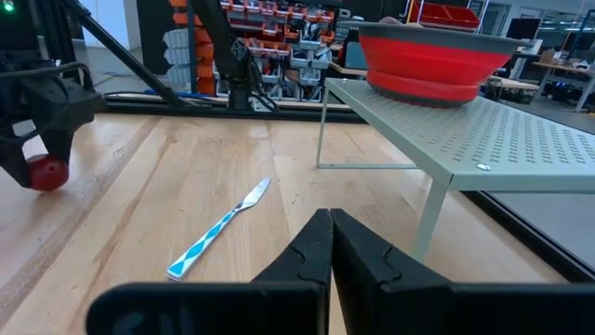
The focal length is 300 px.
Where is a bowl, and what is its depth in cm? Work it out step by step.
Pixel: (430, 64)
Edge pixels: (432, 105), (441, 30)
Span in pixels = √((441 - 432)² + (105 - 30)²) = 76 px
True span ≈ 8.5 cm
Distance = focal length · true span / span in pixels = 300 · 8.5 / 76 = 33.6 cm
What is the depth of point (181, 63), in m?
2.728
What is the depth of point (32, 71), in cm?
30.8
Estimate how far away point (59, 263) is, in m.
0.283
